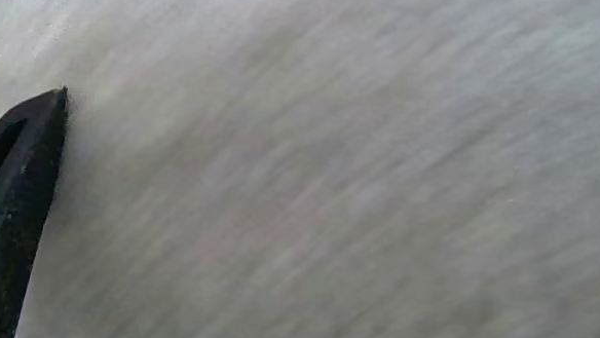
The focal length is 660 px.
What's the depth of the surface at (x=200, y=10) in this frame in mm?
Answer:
114
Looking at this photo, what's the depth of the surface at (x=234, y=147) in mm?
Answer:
107
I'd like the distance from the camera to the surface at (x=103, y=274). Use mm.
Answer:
111
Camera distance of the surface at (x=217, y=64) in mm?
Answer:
110
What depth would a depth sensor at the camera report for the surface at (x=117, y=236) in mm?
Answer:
110
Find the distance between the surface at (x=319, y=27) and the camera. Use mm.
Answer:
109
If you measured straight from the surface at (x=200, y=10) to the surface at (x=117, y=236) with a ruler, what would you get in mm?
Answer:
41
